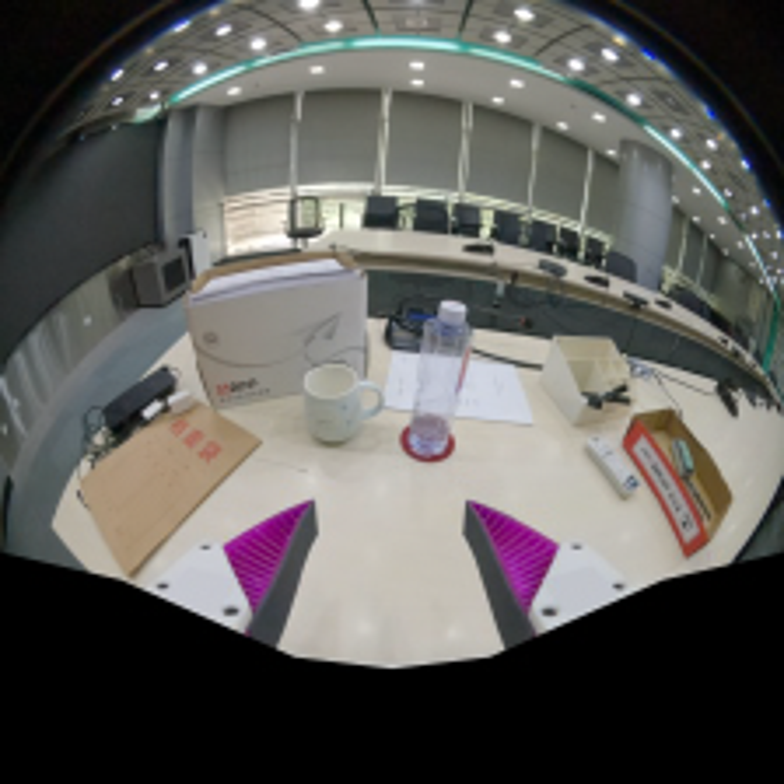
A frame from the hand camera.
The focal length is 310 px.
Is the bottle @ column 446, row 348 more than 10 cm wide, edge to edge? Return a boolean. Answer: False
